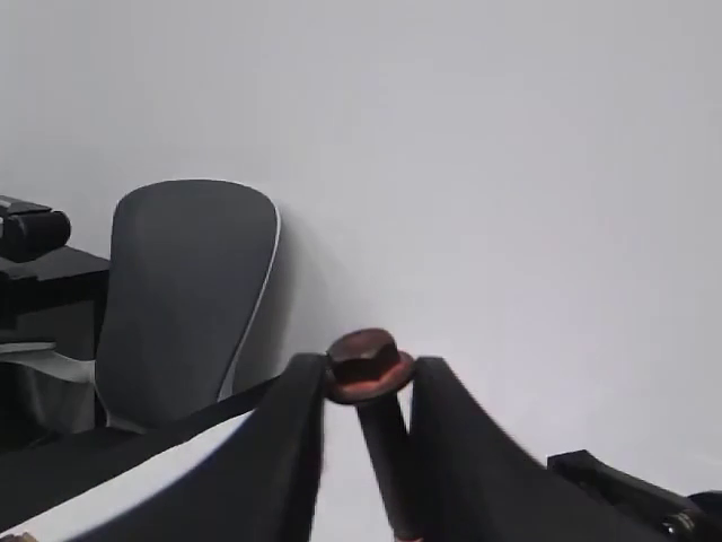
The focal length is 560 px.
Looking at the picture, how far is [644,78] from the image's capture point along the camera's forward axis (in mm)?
697

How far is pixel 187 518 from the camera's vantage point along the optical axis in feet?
0.20

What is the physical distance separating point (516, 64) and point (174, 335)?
0.77 meters

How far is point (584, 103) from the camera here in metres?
0.74

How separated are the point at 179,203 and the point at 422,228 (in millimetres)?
534

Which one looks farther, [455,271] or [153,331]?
[153,331]

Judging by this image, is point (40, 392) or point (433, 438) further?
point (40, 392)

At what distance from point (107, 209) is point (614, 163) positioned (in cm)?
116.9

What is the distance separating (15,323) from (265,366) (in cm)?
57.7

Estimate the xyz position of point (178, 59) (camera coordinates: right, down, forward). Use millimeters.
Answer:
(-379, -388, 1162)

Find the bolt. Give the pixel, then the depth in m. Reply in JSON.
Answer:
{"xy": [367, 364], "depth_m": 0.113}

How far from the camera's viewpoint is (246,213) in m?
1.05

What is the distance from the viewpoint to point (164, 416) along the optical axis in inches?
43.45

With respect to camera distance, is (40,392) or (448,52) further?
(40,392)

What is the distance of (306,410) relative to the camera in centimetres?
9.1

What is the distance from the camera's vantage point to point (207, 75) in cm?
112.1

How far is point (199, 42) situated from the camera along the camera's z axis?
1.12m

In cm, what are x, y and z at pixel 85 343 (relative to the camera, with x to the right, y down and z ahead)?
(-68.7, 24.1, 139.4)
